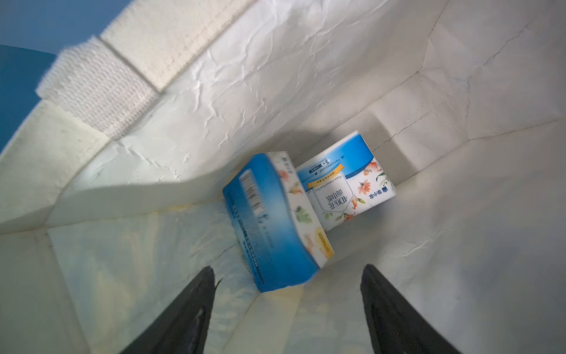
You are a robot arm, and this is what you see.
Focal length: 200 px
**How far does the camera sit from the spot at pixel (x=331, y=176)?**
Approximately 25.9cm.

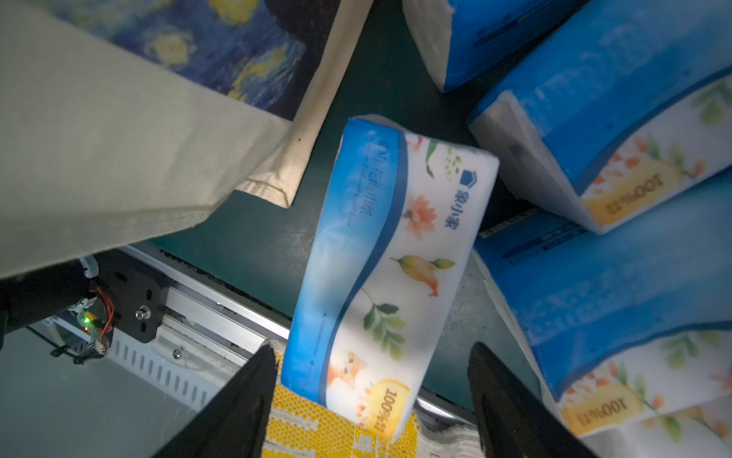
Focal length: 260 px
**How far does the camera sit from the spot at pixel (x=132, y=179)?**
Approximately 8.3cm.

